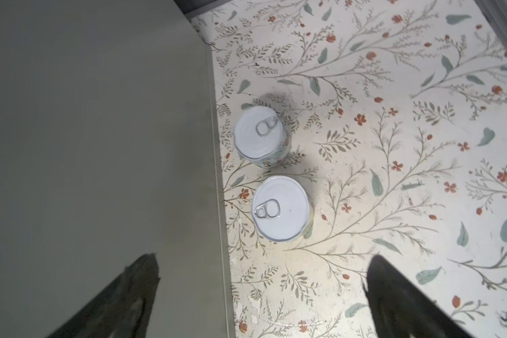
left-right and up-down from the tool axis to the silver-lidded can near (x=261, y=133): 0.2 centimetres right / 5.7 centimetres down.
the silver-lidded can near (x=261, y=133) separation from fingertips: 24.0 centimetres.
